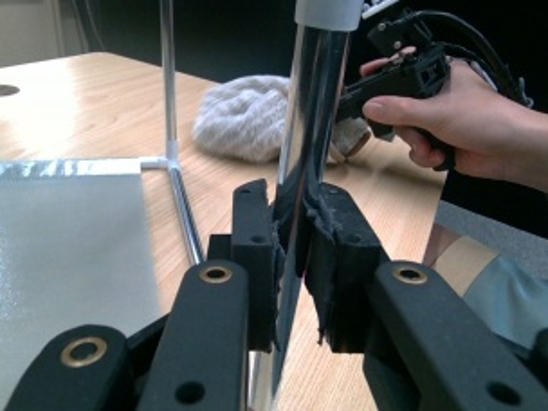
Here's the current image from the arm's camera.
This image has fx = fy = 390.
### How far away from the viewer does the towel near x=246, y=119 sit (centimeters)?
The towel near x=246, y=119 appears at a camera distance of 38 cm.

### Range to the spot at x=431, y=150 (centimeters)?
In camera coordinates, the spot at x=431, y=150 has a depth of 37 cm.

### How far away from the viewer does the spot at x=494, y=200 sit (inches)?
The range from the camera to the spot at x=494, y=200 is 51 in.

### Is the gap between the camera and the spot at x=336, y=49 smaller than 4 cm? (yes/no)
no

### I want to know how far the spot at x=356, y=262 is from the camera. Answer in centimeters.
The depth of the spot at x=356, y=262 is 8 cm.

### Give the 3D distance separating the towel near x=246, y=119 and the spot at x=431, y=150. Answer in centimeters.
The distance separating the towel near x=246, y=119 and the spot at x=431, y=150 is roughly 18 cm.

